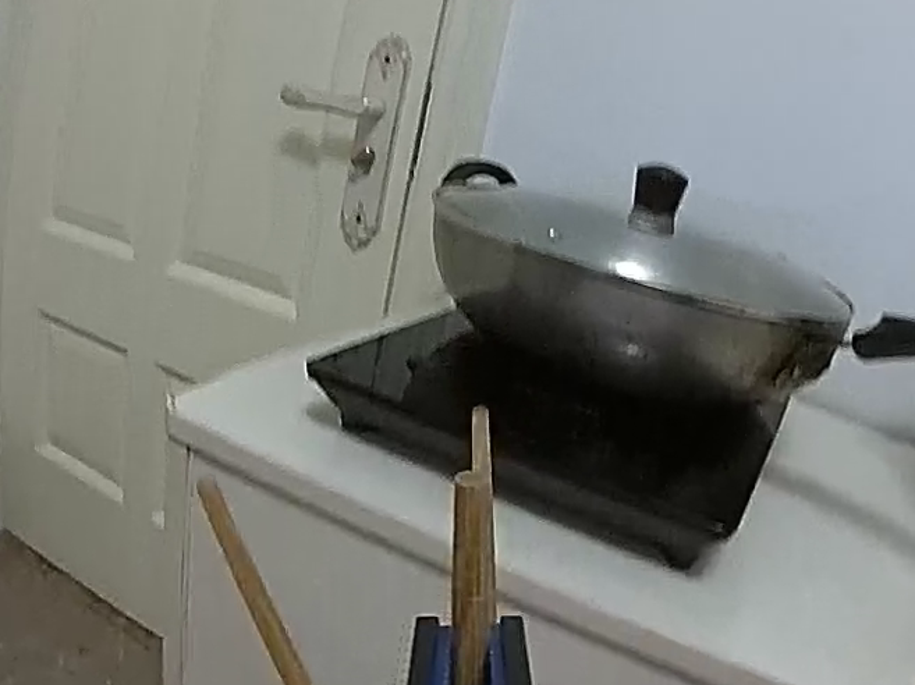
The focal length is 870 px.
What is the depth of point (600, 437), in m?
0.533
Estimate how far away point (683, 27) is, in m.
0.777
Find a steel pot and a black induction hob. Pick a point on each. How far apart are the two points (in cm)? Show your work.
Steel pot: pixel (637, 301), depth ≈ 48.8 cm
Black induction hob: pixel (652, 478), depth ≈ 49.6 cm
Offset in the image plane ≈ 10.3 cm
Depth offset = 49.6 - 48.8 = 0.8 cm
Distance = √(offset in the image plane² + depth offset²) = √(10.3² + 0.8²) = 10.3 cm
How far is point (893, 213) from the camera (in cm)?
73.9
